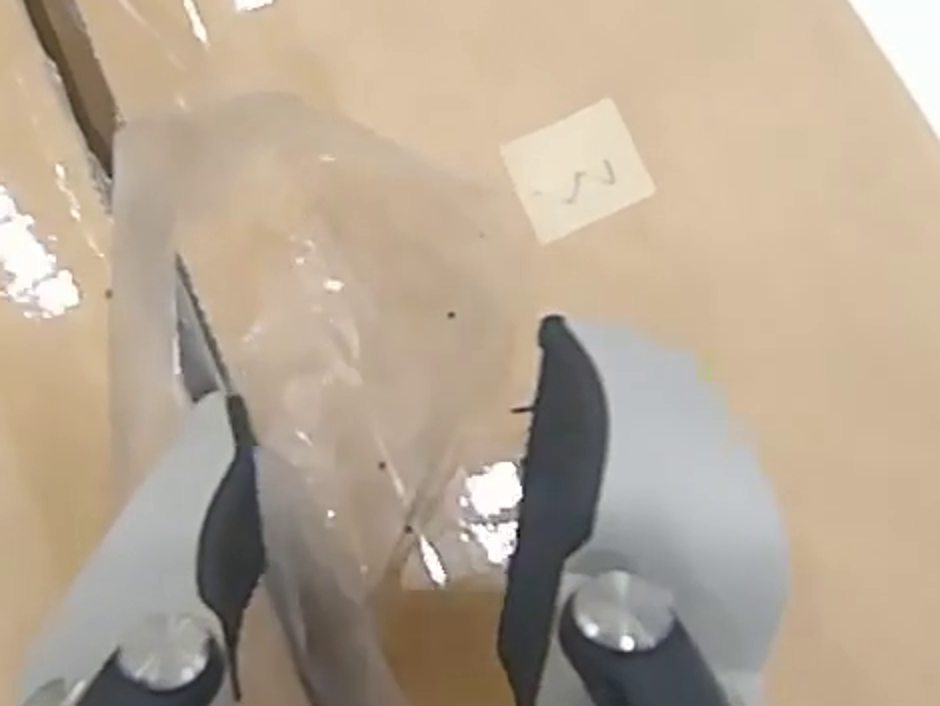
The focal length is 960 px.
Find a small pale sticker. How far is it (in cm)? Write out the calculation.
Position in the image: (579, 183)
Edges: (519, 197), (635, 144)
Size in pixels = sqrt((635 - 519)^2 + (197 - 144)^2) = 128 px
Physical size: about 2.1 cm
Depth = focal length * physical size / size in pixels = 960 * 2.1 / 128 = 15.8 cm
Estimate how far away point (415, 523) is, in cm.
14.3
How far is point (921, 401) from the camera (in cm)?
13.9
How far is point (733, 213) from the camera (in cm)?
14.8
